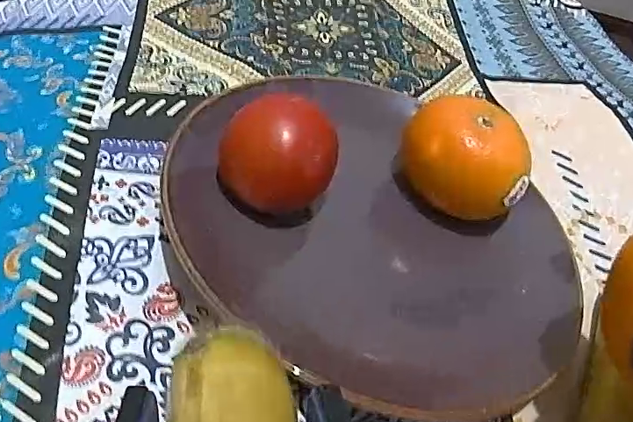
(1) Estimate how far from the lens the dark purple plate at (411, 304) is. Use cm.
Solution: 20.8 centimetres
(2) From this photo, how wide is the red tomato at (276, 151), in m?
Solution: 0.047 metres
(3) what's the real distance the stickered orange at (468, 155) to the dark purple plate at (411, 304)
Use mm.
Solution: 71 millimetres
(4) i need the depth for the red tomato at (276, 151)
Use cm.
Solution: 20.1 centimetres
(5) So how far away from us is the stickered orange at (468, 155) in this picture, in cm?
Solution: 21.7 centimetres
